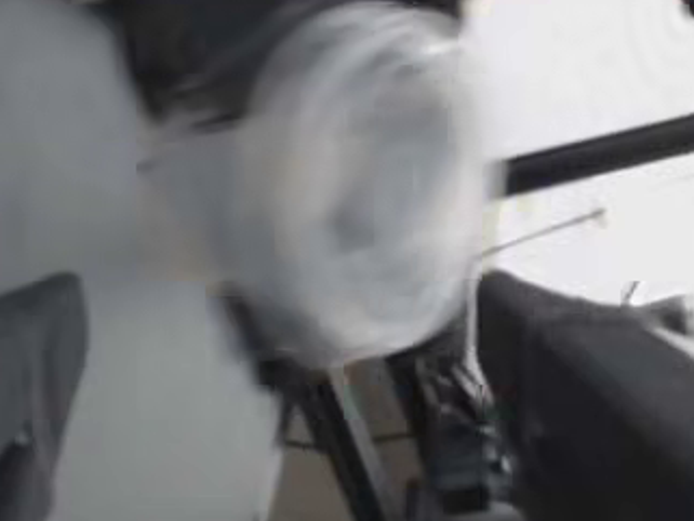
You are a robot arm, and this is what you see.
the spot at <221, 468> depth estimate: 579 mm
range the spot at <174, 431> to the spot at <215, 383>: 53 mm
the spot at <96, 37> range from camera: 549 mm
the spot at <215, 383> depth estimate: 592 mm
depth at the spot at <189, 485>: 546 mm
